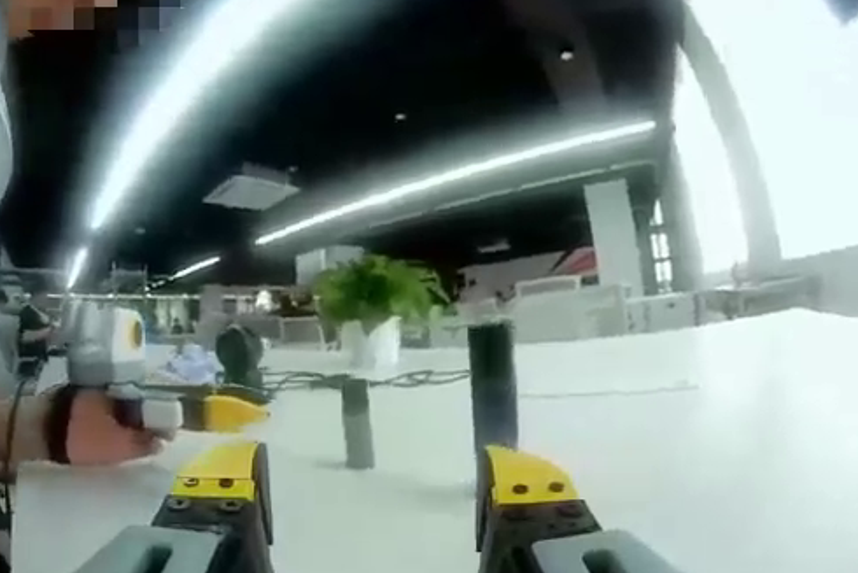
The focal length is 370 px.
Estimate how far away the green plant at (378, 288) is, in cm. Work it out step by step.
Actual size ≈ 17.6 cm
Edges: (369, 254), (386, 318)
Apparent size = √((386 - 369)² + (318 - 254)²) = 66 px
Depth = focal length × actual size / apparent size = 370 × 17.6 / 66 = 98.7 cm
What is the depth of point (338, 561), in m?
0.159
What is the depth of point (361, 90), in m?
2.728
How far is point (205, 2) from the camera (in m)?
1.594
